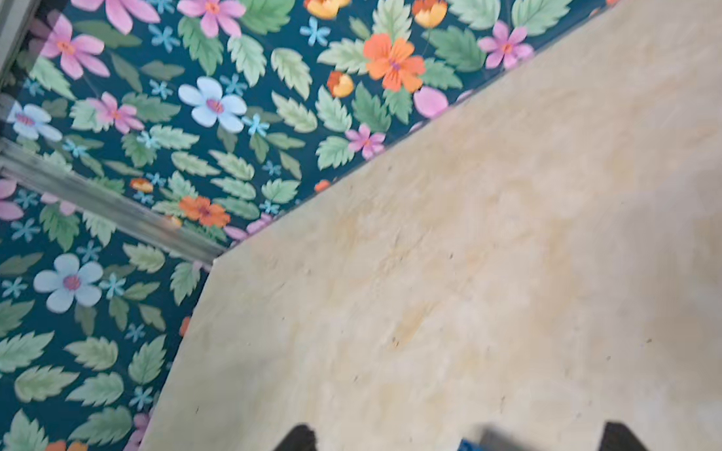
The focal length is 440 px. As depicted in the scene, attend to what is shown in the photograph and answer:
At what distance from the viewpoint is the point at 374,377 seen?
412 mm

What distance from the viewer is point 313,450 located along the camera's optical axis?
0.102 metres

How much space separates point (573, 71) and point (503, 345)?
0.816ft

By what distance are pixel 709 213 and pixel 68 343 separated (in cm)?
91.1

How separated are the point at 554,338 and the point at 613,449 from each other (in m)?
0.221

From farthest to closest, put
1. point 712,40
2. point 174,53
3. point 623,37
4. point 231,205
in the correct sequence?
point 231,205
point 174,53
point 623,37
point 712,40

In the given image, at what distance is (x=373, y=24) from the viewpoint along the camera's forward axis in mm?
495

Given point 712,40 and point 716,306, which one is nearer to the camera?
point 716,306

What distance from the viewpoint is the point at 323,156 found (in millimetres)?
676

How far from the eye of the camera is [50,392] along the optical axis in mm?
792

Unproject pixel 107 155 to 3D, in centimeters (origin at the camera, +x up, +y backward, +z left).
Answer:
(10.7, -77.7, 38.9)

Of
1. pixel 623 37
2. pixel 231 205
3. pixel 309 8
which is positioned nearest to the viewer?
pixel 623 37

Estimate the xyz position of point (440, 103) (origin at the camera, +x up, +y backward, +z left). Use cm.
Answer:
(14.8, -55.2, -10.6)

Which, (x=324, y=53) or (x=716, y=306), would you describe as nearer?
(x=716, y=306)

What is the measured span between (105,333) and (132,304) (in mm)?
61

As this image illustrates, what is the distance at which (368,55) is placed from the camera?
0.526m

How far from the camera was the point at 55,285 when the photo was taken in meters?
0.839

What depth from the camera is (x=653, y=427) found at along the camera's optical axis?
0.218m

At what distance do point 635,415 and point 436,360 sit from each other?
0.525ft

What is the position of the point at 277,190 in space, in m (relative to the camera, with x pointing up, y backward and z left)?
(0.056, -0.757, 0.128)

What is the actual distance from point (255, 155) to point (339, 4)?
28.6cm

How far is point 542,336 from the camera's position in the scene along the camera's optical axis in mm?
293

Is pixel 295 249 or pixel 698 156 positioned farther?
pixel 295 249
